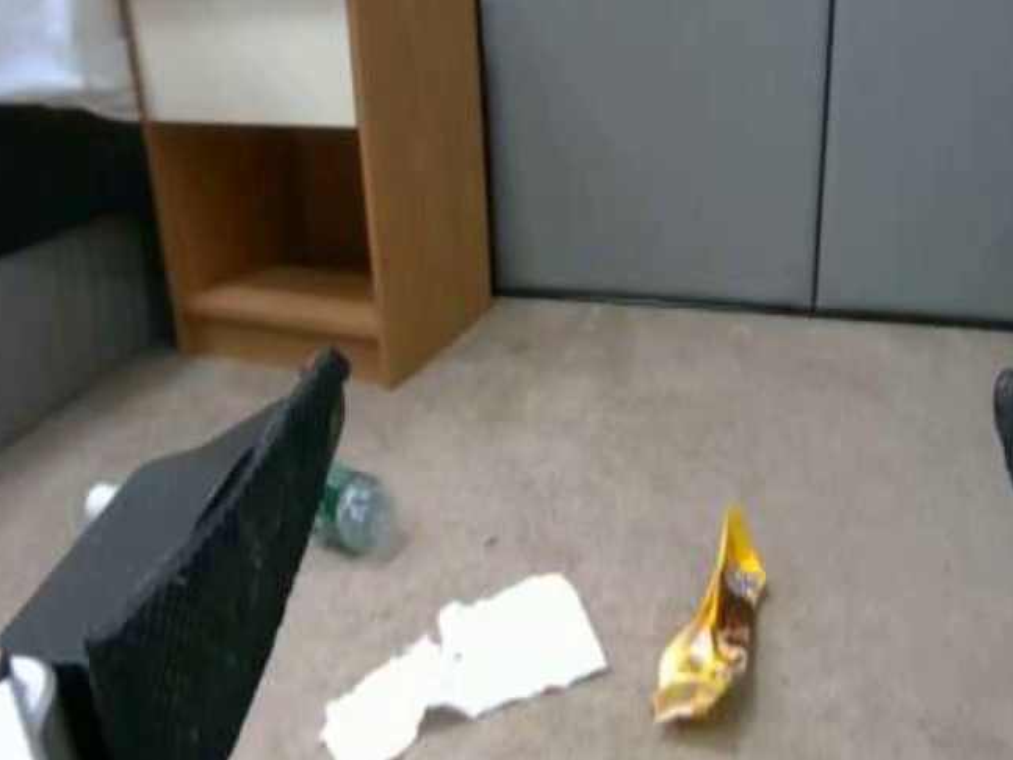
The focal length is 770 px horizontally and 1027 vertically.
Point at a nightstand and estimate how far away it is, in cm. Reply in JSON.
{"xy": [304, 77], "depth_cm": 98.4}
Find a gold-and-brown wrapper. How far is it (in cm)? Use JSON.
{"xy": [722, 646], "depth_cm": 61.2}
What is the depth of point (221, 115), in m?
1.043
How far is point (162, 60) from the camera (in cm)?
104.6
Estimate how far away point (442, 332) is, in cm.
119.5
